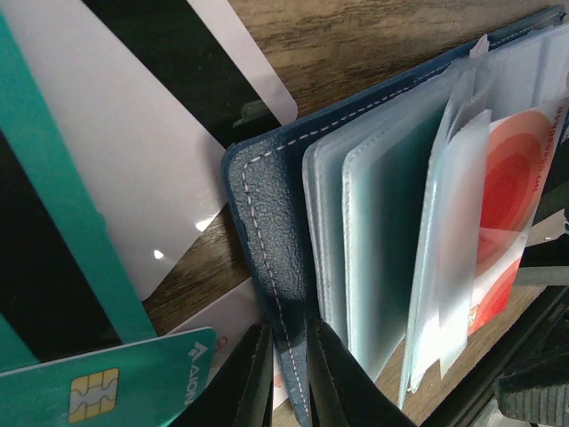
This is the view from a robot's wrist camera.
How big is the gap between the gripper tips and the teal credit card near (139, 384) (cm)? Digits only.
3.9

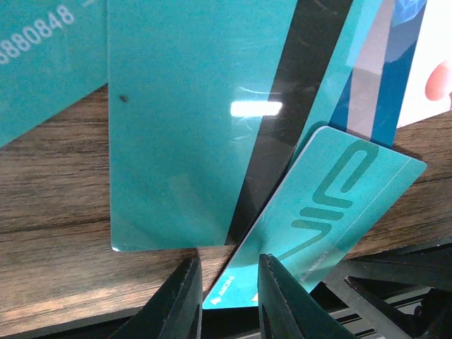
How big is the gap between the gripper tips and the teal credit card near (344, 180) (cm)? Digits only.
4.9

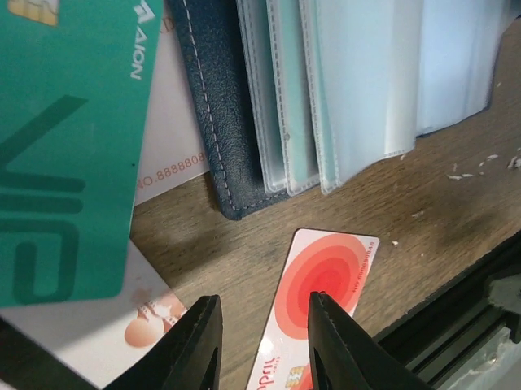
How big is the gap between the gripper tips and the teal credit card (cm)? Digits only.
8.2

